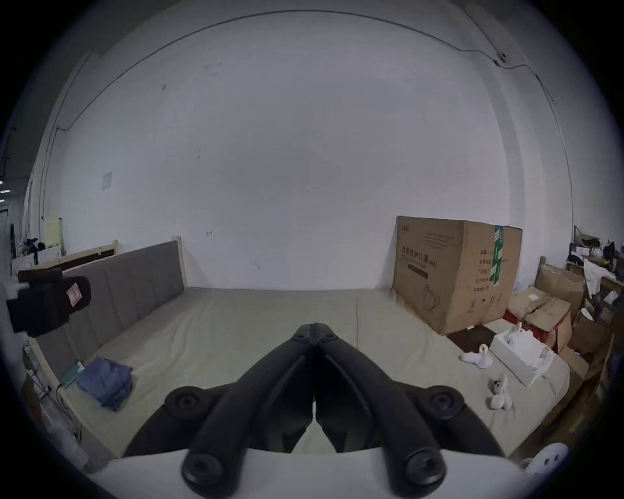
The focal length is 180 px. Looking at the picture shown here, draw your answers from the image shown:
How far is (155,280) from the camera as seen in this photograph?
0.831 metres

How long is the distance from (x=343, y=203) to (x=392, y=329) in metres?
0.760

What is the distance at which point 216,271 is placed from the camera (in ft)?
3.847

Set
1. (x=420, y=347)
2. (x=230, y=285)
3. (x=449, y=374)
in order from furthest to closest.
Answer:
(x=230, y=285)
(x=420, y=347)
(x=449, y=374)

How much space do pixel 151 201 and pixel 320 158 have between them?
1336 millimetres

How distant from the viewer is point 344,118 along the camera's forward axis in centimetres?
98.5

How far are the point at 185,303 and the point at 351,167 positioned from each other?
130.8cm

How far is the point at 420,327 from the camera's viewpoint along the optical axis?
0.698m

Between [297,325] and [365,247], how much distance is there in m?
0.654

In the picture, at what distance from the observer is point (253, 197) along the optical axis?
1.088 metres

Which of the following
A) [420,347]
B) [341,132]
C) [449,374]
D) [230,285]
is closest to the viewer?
[449,374]

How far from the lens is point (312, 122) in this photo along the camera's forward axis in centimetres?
99.4

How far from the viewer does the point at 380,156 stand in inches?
40.78

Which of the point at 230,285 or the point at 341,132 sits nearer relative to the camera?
the point at 341,132

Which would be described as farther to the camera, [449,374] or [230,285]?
[230,285]

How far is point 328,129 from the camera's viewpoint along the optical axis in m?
1.005

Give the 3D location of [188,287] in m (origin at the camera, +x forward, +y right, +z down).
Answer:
(1.152, -0.908, 0.281)

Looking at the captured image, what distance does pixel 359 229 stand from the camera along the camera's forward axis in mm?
1131

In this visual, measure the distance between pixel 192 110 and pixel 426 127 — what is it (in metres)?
1.737

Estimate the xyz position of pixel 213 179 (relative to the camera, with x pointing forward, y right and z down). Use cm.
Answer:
(105.9, -65.3, -46.9)

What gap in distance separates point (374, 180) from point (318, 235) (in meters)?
0.497

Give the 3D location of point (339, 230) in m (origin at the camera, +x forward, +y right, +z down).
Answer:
(1.131, 0.173, -0.118)

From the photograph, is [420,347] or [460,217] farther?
[460,217]
